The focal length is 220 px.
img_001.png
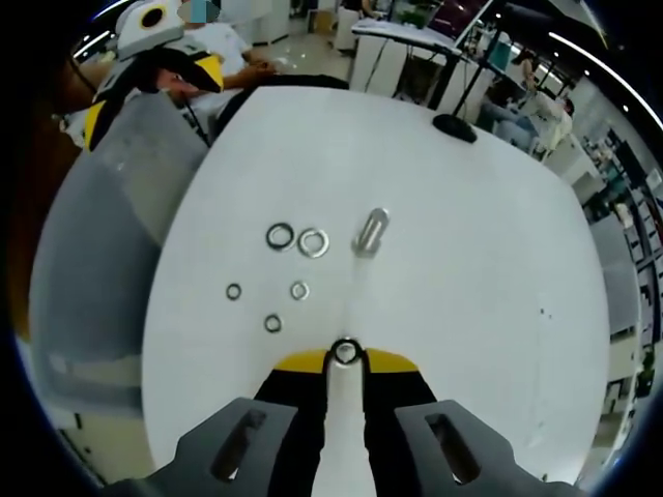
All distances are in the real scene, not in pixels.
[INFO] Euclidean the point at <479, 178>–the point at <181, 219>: 495 mm
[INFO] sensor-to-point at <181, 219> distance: 242 mm
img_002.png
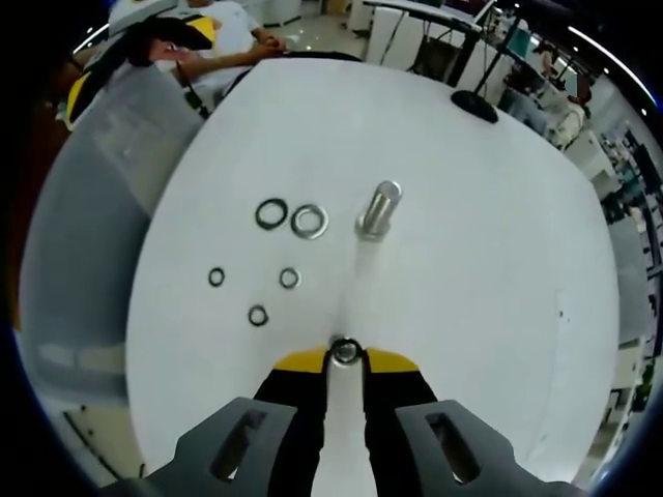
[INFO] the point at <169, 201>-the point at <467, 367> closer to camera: the point at <467, 367>
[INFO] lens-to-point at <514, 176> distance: 261 mm
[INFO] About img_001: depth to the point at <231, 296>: 212 mm
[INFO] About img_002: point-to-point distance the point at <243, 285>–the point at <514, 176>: 415 mm
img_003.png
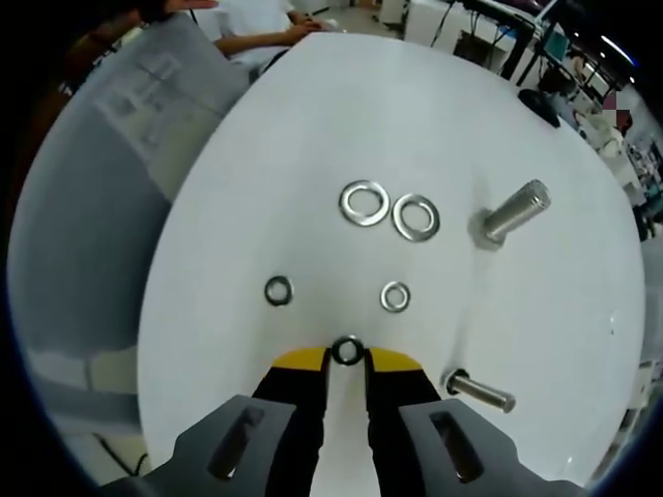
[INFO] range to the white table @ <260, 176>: 156 mm
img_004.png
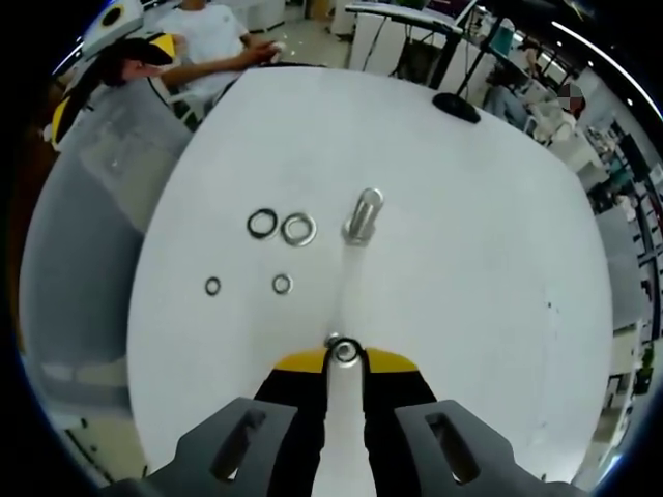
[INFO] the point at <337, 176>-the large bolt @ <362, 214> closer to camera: the large bolt @ <362, 214>
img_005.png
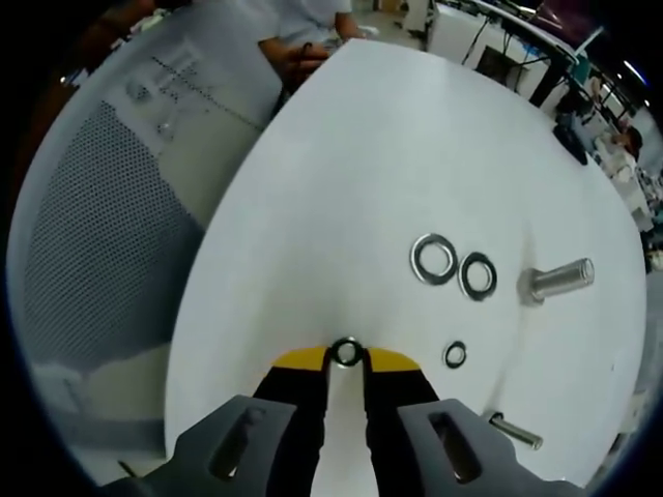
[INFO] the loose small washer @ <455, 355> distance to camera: 118 mm
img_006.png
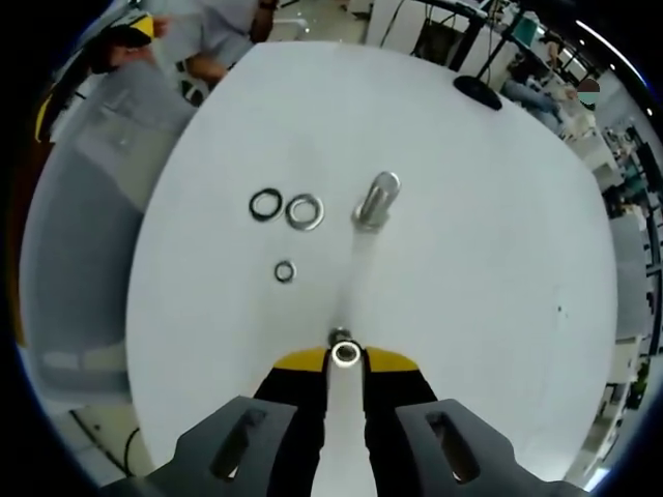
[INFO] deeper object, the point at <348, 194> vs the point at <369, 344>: the point at <348, 194>
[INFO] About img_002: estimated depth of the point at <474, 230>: 218 mm
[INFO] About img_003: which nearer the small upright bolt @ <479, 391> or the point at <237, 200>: the small upright bolt @ <479, 391>
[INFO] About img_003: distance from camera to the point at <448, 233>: 141 mm
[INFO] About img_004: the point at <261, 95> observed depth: 300 mm
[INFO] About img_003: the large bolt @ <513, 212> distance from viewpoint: 101 mm
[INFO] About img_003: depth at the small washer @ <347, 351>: 121 mm
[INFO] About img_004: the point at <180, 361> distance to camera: 158 mm
